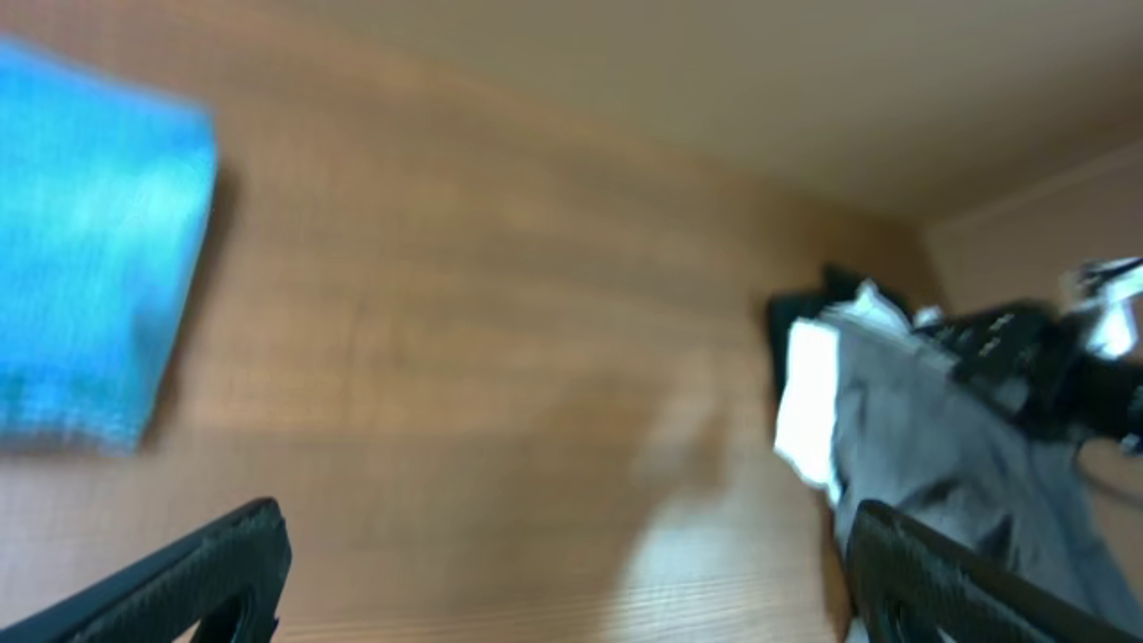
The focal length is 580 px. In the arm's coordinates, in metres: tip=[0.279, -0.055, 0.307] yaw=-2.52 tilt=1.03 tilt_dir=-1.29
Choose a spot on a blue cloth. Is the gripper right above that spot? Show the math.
Blue cloth: pixel (104, 145)
Where the gripper would land: (309, 595)
Error right in the image ≈ -0.176 m
Error up in the image ≈ 0.245 m
Image right, in the arm's axes = (cos(yaw), sin(yaw)) = (cos(-2.52), sin(-2.52)) = (-0.813, -0.582)
Image up, in the arm's axes = (-sin(yaw), cos(yaw)) = (0.582, -0.813)
Move = error right × image right + error up × image up = -0.176 × (-0.813, -0.582) + 0.245 × (0.582, -0.813) = (0.286, -0.097) m
Target = tip + move = (0.279, -0.055) + (0.286, -0.097) = (0.565, -0.152) m
Length of the move = √(0.286² + (-0.097)²) = 0.302 m
Lined up (within 0.02 m)? 0.302 ≥ 0.02, so no
